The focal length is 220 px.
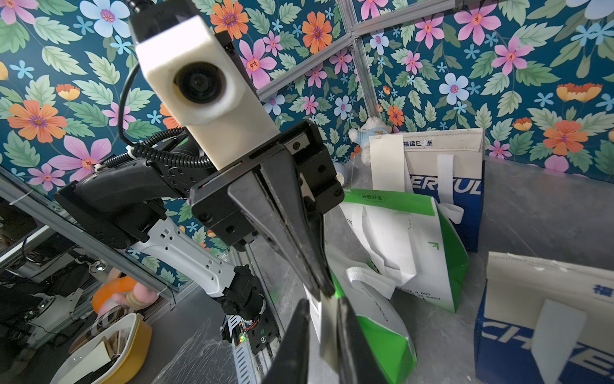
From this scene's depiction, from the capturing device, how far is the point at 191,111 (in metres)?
0.105

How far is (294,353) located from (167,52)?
0.115 metres

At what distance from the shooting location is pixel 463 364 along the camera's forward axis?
35.4 centimetres

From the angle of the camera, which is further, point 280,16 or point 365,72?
point 365,72

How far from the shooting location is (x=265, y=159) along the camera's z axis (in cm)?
13.9

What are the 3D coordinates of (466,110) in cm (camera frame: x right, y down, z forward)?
(42.9, -20.5, 62.0)

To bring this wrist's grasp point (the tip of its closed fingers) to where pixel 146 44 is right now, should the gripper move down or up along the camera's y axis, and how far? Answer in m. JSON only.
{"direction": "up", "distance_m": 0.104}

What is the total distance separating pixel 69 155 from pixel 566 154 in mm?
1220

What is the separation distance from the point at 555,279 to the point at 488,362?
0.157m

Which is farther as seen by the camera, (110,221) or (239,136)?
(110,221)

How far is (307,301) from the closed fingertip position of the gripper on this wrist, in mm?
6

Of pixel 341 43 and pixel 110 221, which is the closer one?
pixel 110 221

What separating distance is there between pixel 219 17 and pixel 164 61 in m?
0.691

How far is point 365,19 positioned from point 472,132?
0.574m

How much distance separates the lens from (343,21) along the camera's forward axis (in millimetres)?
753

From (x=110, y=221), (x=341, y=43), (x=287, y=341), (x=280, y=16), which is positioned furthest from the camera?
(x=341, y=43)

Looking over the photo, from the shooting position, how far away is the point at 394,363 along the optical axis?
324 millimetres

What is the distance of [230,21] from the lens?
0.622 meters

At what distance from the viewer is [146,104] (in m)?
0.599

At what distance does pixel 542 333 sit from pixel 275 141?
0.986 ft

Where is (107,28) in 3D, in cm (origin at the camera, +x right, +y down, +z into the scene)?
(-50.0, -35.0, 51.1)

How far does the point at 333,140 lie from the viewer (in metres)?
0.921

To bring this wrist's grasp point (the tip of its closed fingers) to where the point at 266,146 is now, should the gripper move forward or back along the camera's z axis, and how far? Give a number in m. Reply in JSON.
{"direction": "forward", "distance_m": 0.056}

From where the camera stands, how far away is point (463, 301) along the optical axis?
41.4 centimetres

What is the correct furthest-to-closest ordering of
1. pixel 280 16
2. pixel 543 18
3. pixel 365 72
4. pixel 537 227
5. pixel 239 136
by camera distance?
pixel 365 72, pixel 280 16, pixel 537 227, pixel 543 18, pixel 239 136

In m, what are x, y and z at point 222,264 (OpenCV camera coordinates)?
(-0.220, 0.166, 0.496)

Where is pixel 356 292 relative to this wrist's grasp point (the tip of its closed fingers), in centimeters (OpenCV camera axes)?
(4.9, 7.5, 17.8)
